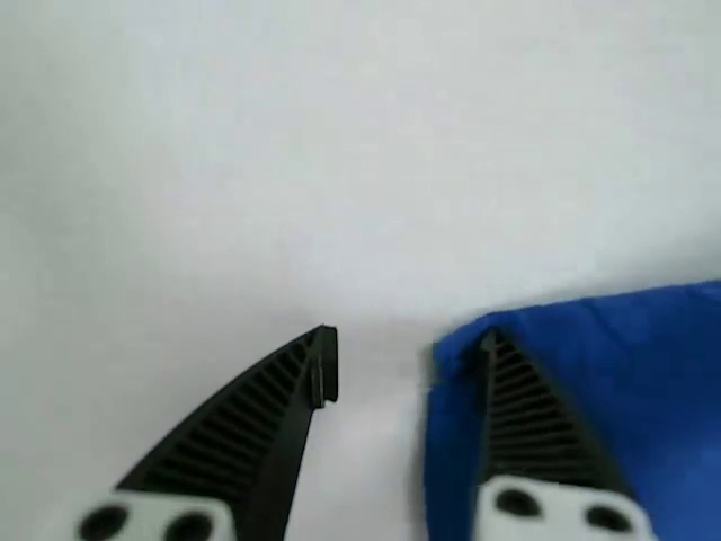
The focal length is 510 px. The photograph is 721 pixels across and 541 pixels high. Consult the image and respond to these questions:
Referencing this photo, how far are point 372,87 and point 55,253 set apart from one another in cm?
8.9

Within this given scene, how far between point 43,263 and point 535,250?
0.122m

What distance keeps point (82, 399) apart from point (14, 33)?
0.303 ft

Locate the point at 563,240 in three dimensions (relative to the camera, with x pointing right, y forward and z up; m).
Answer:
(0.047, 0.117, 0.007)

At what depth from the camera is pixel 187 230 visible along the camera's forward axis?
0.125 m

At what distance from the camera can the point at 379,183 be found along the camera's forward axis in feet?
0.386

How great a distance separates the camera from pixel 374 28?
11.0 centimetres

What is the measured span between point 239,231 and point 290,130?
27 millimetres

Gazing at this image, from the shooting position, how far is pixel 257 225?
0.404ft

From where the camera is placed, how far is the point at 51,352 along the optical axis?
0.447 ft

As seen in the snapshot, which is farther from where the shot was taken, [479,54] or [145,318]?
[145,318]

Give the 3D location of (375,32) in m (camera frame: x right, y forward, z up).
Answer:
(0.003, 0.110, 0.051)

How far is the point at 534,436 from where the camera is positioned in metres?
0.091

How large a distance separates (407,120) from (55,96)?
83 mm

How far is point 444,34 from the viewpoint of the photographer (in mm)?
109

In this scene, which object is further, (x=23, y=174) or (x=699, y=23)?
(x=23, y=174)

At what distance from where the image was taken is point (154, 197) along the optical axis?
0.124 meters

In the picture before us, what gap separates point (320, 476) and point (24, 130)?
0.114 meters

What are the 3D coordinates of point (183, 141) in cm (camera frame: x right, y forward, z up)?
(-4.2, 12.0, 3.0)

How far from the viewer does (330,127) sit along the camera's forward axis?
0.116 meters
